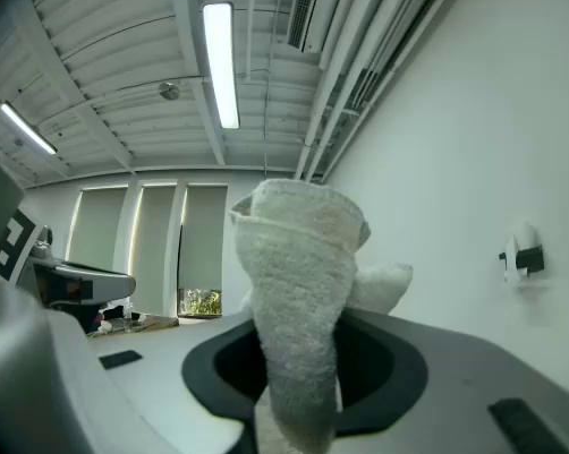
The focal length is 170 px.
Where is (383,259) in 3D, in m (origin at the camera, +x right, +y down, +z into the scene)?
(0.866, 0.301, 1.345)

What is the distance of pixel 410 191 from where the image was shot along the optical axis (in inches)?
40.12

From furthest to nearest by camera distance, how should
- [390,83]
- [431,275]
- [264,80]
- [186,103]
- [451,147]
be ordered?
[186,103]
[264,80]
[390,83]
[431,275]
[451,147]

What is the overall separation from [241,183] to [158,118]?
5.342 feet

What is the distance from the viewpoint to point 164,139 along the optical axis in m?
2.194

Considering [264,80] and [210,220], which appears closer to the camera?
[264,80]

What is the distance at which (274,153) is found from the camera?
2.678 m

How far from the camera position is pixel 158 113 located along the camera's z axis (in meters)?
1.715

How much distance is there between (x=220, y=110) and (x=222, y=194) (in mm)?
1609

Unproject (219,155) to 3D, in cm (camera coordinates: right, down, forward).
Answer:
(-100.5, -106.6, 240.9)

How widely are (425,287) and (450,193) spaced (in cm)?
62.8

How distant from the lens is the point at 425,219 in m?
0.902

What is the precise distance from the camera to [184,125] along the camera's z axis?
1.985 metres

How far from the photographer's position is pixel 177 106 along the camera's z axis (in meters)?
1.674

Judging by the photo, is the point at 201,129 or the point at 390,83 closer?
the point at 390,83

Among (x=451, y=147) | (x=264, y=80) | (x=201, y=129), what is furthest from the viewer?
(x=201, y=129)

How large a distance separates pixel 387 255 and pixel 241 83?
7.390 ft

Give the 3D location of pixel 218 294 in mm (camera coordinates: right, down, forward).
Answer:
(-1070, 1089, 2601)

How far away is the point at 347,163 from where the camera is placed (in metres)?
2.001

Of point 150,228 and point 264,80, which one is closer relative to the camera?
point 264,80

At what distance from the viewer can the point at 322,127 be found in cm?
196.0

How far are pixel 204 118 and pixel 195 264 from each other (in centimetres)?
212.5

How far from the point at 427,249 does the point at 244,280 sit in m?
2.297
